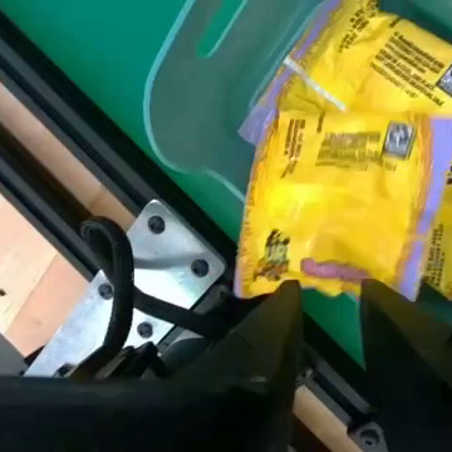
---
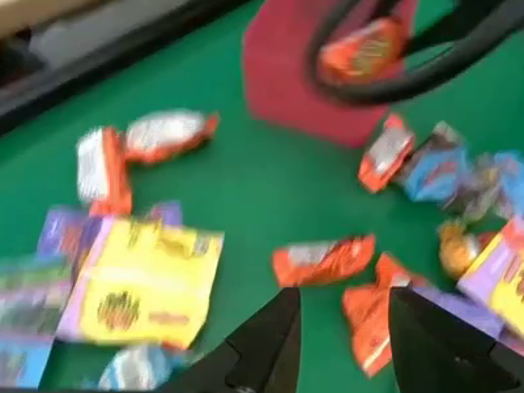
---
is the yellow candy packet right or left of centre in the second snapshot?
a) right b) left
b
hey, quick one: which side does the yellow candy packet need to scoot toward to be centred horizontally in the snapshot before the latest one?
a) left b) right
a
